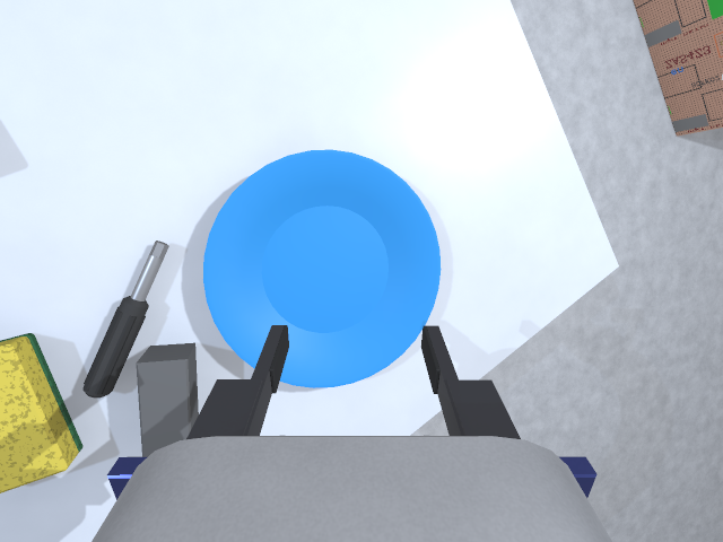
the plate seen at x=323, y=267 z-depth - 29.2 cm
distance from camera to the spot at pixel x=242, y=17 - 25.5 cm
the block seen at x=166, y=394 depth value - 24.2 cm
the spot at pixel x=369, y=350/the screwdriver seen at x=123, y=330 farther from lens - the spot at pixel x=369, y=350
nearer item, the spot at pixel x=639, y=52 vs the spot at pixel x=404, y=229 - the spot at pixel x=404, y=229
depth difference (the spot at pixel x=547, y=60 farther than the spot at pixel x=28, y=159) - 107.2 cm
